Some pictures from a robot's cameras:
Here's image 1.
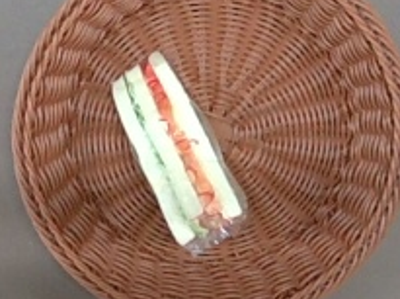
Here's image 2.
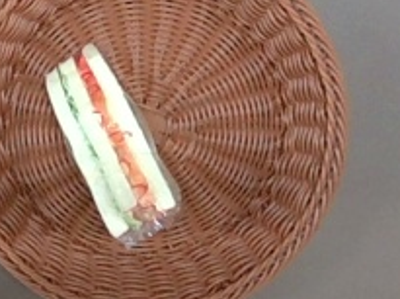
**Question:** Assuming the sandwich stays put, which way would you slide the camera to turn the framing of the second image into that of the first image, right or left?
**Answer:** Left

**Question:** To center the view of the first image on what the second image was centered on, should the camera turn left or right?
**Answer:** Right

